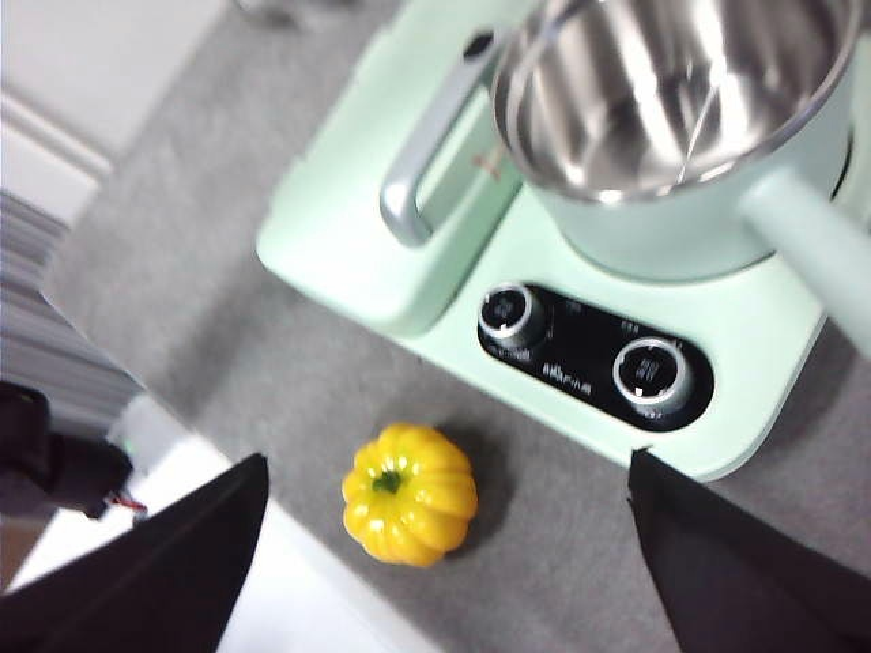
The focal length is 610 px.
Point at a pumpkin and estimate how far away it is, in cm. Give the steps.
Location: (410, 494)
Opposite edges: (400, 564), (419, 426)
Size in the image = √((419 - 400)² + (564 - 426)²) = 139 px
True size ≈ 7.8 cm
Depth = focal length · true size / size in the image = 610 · 7.8 / 139 = 34.2 cm
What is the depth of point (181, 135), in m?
0.744
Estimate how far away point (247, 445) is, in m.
0.498
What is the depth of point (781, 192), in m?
0.242
